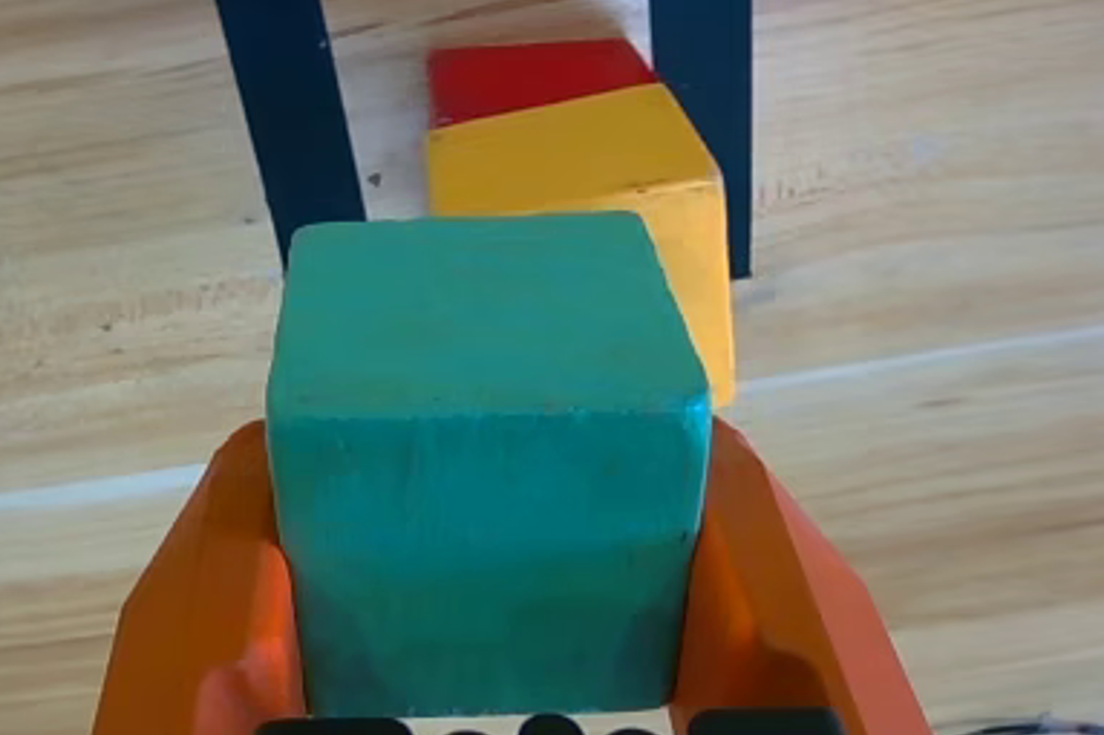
<question>What's the minimum gripper opening that fits around the teal-green cube?
1. 23mm
2. 41mm
3. 13mm
4. 7mm</question>
<answer>2.</answer>
